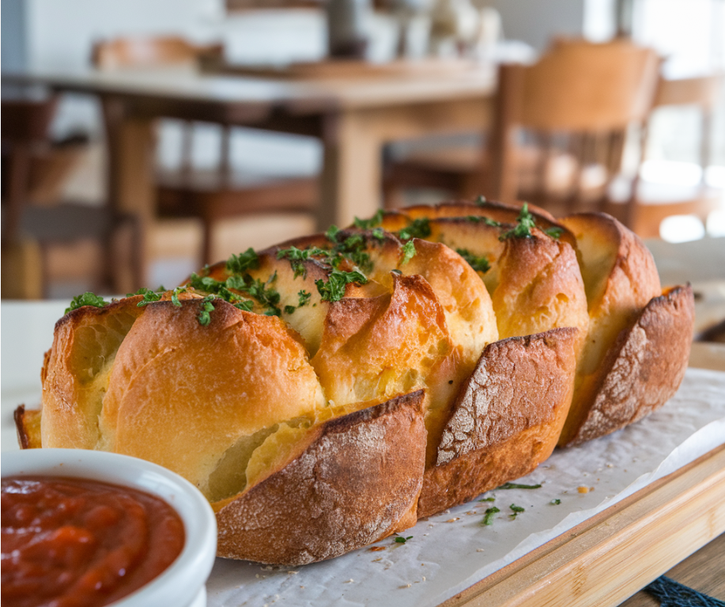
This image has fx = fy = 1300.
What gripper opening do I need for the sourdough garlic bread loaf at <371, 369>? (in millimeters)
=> roughly 105 millimeters
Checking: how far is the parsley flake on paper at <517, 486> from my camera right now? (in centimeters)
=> roughly 48.6 centimeters
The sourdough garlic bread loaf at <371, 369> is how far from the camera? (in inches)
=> roughly 17.3 inches
